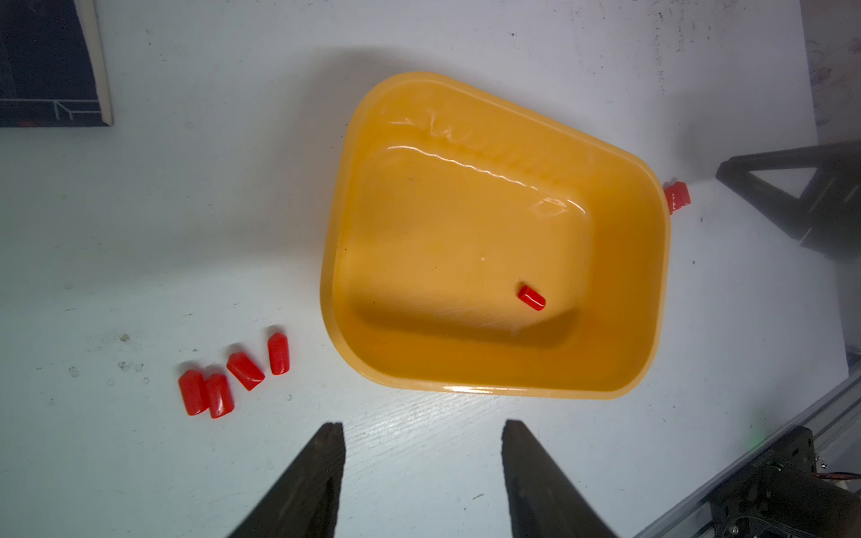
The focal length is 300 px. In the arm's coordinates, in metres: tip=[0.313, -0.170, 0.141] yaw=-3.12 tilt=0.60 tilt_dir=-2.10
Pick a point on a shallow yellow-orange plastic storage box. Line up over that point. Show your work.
Shallow yellow-orange plastic storage box: at (624, 288)
Spot straight below the gripper: (383, 371)
Offset right in the picture: about 0.218 m
Offset up in the picture: about 0.035 m
Picture right, in the arm's axes = (cos(yaw), sin(yaw)) = (cos(-3.12), sin(-3.12)) = (-1.000, -0.022)
Picture up, in the arm's axes = (-sin(yaw), cos(yaw)) = (0.022, -1.000)
Move = offset right * picture right + offset up * picture up = 0.218 * (-1.000, -0.022) + 0.035 * (0.022, -1.000) = (-0.217, -0.040) m
Goal = tip + move = (0.313, -0.170) + (-0.217, -0.040) = (0.096, -0.210) m
Length of the move = sqrt((-0.217)^2 + (-0.040)^2) = 0.221 m
Already lined up (within 0.02 m)? 0.221 >= 0.02, so no
